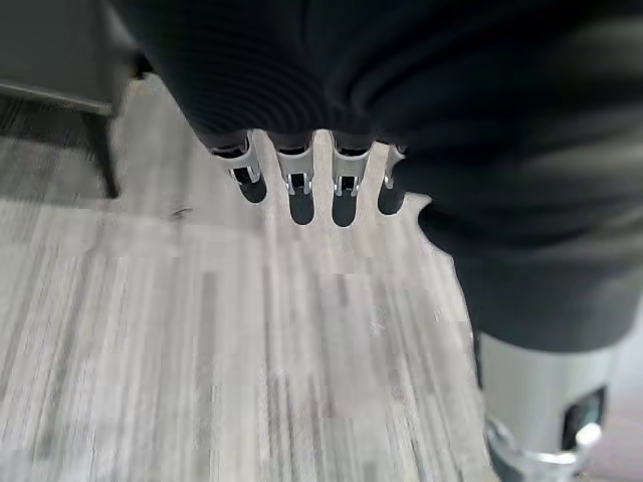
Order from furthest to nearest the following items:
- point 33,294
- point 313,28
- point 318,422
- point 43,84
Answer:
point 318,422 → point 33,294 → point 43,84 → point 313,28

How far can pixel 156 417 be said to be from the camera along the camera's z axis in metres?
0.458

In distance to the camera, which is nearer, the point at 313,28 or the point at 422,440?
the point at 313,28

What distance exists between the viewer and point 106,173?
54.9 cm

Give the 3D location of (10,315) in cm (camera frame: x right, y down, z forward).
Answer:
(-43.9, 7.6, 43.1)

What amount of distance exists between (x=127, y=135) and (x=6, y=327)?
0.394m

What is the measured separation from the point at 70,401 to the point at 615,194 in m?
0.581

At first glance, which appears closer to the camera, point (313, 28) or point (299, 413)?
point (313, 28)

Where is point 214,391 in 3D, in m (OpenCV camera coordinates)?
(-0.180, 0.210, 0.503)

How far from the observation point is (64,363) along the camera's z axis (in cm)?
43.7

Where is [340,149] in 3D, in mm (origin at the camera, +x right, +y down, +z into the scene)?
(5, -40, 112)

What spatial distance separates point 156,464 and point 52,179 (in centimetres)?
48.6

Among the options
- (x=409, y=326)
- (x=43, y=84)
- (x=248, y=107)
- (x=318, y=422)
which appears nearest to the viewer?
(x=248, y=107)

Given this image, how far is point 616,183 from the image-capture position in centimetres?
4.6

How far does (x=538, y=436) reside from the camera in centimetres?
6.5

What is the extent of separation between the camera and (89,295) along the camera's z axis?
0.481m

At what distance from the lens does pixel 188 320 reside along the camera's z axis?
52.8cm

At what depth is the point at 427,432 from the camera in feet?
2.115

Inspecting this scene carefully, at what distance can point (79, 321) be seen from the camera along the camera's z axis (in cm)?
46.3

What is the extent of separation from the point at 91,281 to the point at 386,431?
57.9 cm

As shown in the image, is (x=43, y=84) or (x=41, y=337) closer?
(x=43, y=84)

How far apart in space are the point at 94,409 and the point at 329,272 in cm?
45.9

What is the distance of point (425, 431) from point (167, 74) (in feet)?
2.424
